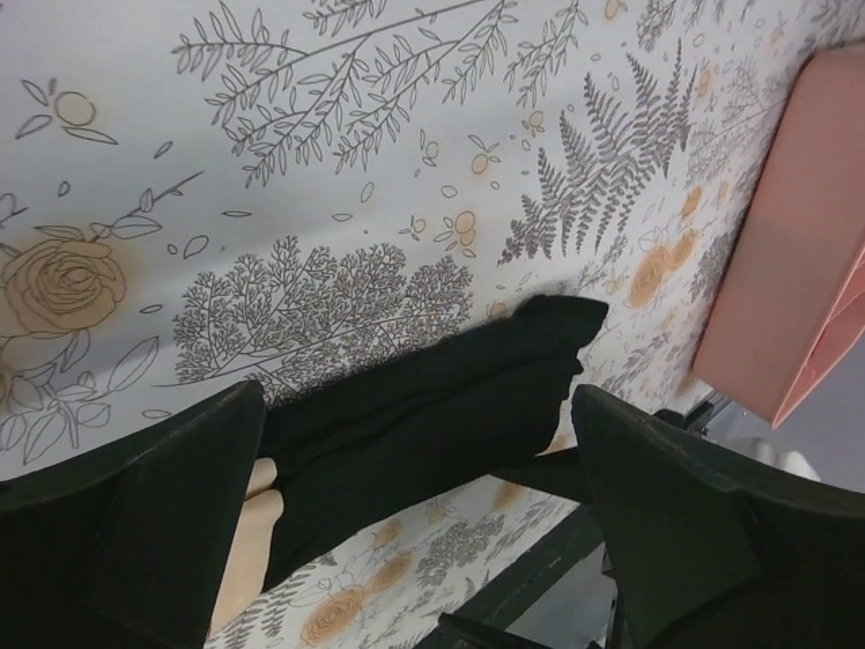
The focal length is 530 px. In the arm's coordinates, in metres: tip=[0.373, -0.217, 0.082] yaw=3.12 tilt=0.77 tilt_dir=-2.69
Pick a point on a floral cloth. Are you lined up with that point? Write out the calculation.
Floral cloth: at (280, 192)
Going straight down, the gripper lands at: (307, 311)
Offset right in the image ≈ -0.005 m
Offset up in the image ≈ 0.045 m
Image right, in the arm's axes = (cos(yaw), sin(yaw)) = (cos(3.12), sin(3.12)) = (-1.000, 0.022)
Image up, in the arm's axes = (-sin(yaw), cos(yaw)) = (-0.022, -1.000)
Move = offset right · image right + offset up · image up = -0.005 · (-1.000, 0.022) + 0.045 · (-0.022, -1.000) = (0.004, -0.045) m
Target = tip + move = (0.373, -0.217) + (0.004, -0.045) = (0.377, -0.262) m
Distance to move = √(0.004² + (-0.045)²) = 0.045 m
Lined up (within 0.02 m)? 0.045 ≥ 0.02, so no
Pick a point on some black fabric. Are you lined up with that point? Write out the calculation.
Black fabric: at (461, 409)
Going straight down, the gripper lands at: (307, 311)
Offset right in the image ≈ 0.069 m
Offset up in the image ≈ -0.076 m
Image right, in the arm's axes = (cos(yaw), sin(yaw)) = (cos(3.12), sin(3.12)) = (-1.000, 0.022)
Image up, in the arm's axes = (-sin(yaw), cos(yaw)) = (-0.022, -1.000)
Move = offset right · image right + offset up · image up = 0.069 · (-1.000, 0.022) + (-0.076) · (-0.022, -1.000) = (-0.067, 0.078) m
Target = tip + move = (0.373, -0.217) + (-0.067, 0.078) = (0.306, -0.139) m
Distance to move = √((-0.067)² + 0.078²) = 0.103 m
Lined up (within 0.02 m)? 0.103 ≥ 0.02, so no
